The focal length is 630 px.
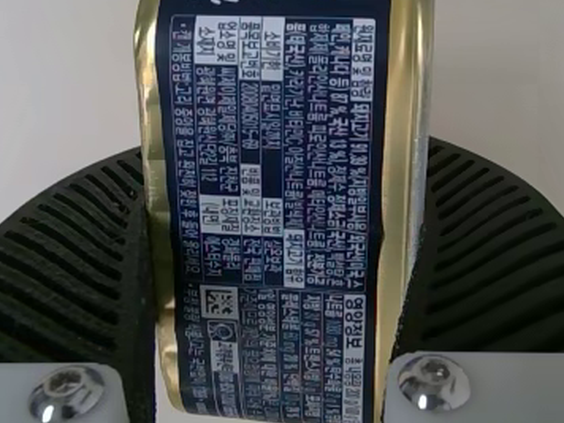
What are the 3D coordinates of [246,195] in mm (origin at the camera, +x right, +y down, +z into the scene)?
(-6, -3, 102)

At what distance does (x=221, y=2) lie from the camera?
0.094 meters

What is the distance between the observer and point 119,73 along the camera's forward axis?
22.6 centimetres

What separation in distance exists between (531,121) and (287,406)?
15.1 centimetres

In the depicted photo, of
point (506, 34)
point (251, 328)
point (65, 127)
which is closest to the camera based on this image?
point (251, 328)

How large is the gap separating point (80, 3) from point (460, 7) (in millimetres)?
134

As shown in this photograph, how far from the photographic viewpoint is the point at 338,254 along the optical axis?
0.336ft

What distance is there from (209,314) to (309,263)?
2.0 centimetres

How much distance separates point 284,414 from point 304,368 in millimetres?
11

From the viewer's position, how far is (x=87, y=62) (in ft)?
0.741

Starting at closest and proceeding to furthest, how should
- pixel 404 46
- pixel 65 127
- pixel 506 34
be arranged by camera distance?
1. pixel 404 46
2. pixel 506 34
3. pixel 65 127

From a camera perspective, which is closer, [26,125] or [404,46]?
[404,46]

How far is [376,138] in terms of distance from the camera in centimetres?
9.5

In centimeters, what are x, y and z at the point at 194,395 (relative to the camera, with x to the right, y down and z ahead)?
(-1.6, 3.3, 11.8)

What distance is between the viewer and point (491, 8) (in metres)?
0.209

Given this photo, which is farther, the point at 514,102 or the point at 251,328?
the point at 514,102

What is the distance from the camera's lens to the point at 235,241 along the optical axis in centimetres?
10.5

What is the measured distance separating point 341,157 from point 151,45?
3.4cm

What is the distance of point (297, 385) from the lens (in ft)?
0.372

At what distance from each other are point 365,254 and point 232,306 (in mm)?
25

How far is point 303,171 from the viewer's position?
0.099 meters

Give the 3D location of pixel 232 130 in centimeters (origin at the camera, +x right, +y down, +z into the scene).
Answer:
(-0.8, -1.3, 9.9)

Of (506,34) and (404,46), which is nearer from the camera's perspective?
(404,46)
